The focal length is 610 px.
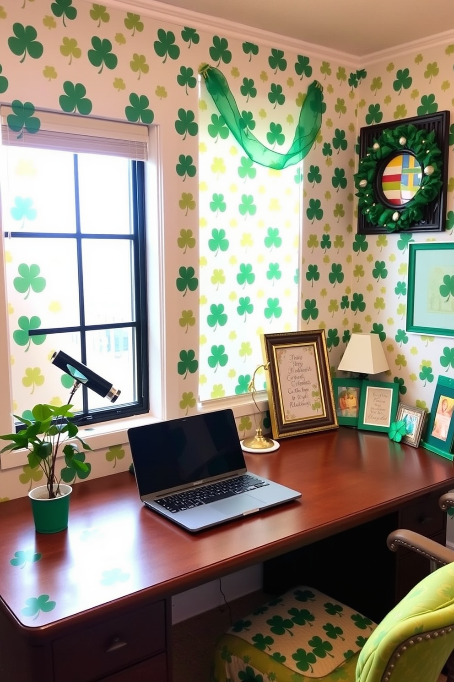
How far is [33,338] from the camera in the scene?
1991 mm

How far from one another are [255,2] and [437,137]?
2.81 ft

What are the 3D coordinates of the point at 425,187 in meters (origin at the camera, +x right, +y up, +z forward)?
(0.77, 0.59, 2.37)

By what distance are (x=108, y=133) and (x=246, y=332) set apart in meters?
0.94

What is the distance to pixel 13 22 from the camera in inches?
69.7

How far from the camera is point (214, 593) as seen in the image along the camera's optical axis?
8.23ft

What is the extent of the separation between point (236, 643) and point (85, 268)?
4.22 ft

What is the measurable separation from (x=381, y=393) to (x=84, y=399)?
1248 mm

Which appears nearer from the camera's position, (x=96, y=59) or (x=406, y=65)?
(x=96, y=59)

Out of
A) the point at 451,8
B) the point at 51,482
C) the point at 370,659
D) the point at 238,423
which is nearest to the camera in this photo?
the point at 370,659

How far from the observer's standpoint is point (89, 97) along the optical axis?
193 centimetres

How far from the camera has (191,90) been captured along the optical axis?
2.16 m

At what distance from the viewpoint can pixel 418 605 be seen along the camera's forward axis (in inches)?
45.1

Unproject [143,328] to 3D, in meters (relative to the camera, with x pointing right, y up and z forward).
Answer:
(-0.30, 0.05, 2.24)

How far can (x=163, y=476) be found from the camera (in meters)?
1.88

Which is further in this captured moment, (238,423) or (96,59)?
(238,423)

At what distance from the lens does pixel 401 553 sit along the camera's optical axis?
203cm

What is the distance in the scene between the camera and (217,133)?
228 cm

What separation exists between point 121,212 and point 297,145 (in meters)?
0.77

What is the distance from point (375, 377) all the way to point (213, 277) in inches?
35.5

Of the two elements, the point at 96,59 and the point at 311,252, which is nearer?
the point at 96,59

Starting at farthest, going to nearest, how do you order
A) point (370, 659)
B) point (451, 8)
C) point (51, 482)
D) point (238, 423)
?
point (238, 423) > point (451, 8) > point (51, 482) > point (370, 659)

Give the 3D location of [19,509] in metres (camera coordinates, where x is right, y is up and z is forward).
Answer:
(-0.62, -0.50, 1.83)
